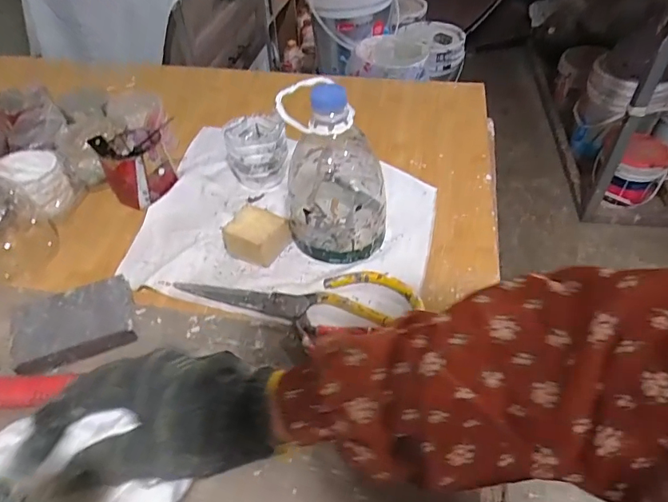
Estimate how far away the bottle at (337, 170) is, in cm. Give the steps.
Opposite edges: (322, 76), (342, 263)
True size ≈ 18.6 cm
Size in the image = sqrt((342 - 322)^2 + (263 - 76)^2) = 188 px
Focal length ≈ 470 px
Distance from the camera = focal length * true size / size in the image = 470 * 18.6 / 188 = 46.5 cm
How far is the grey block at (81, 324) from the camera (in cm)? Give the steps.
Opposite edges: (9, 345), (134, 305)
True size ≈ 11.9 cm
Size in the image = sqrt((134 - 9)^2 + (345 - 305)^2) = 131 px
Distance from the camera = focal length * true size / size in the image = 470 * 11.9 / 131 = 42.7 cm
